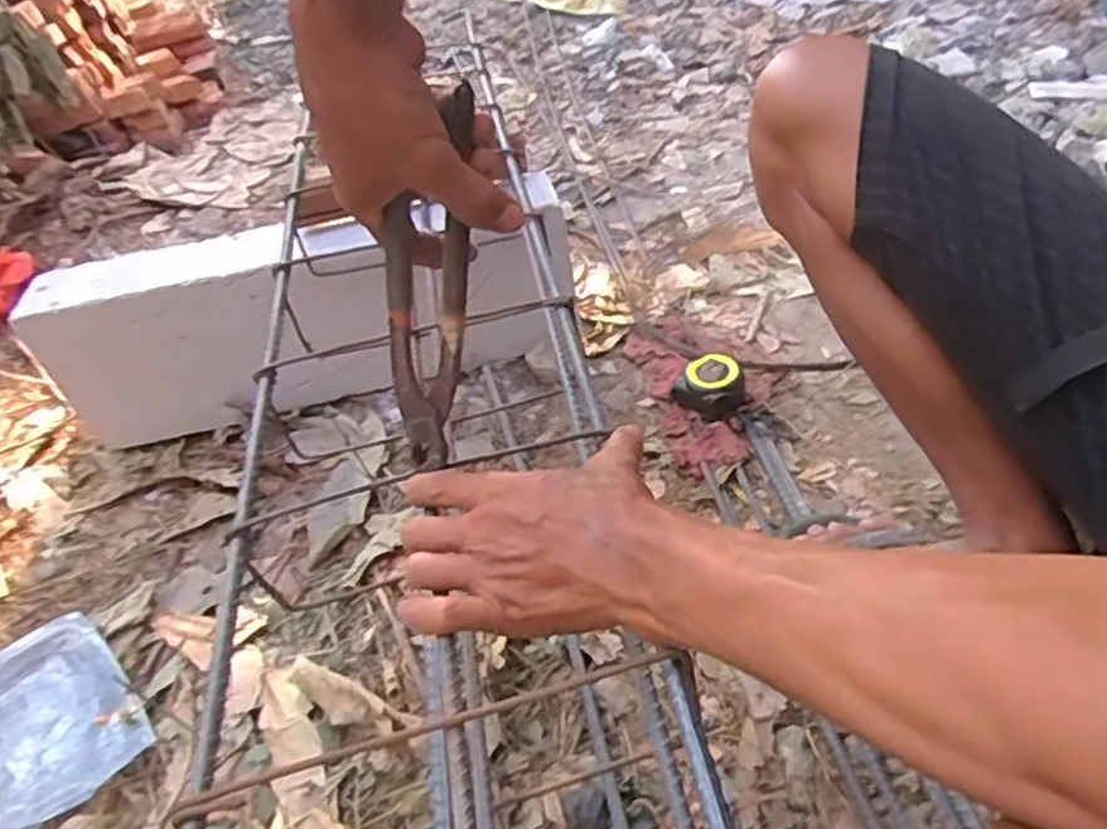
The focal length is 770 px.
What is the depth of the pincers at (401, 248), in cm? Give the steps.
Opposite edges: (444, 97), (427, 470)
Actual span ≈ 21.6 cm
Span in the image = √((444 - 427)² + (470 - 97)²) = 373 px
Distance = focal length × actual span / span in the image = 770 × 21.6 / 373 = 44.6 cm
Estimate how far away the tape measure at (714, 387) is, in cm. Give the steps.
Opposite edges: (672, 393), (747, 393)
Actual span ≈ 8.6 cm
Span in the image = 747 - 672 = 75 px
Distance = focal length × actual span / span in the image = 770 × 8.6 / 75 = 88.3 cm
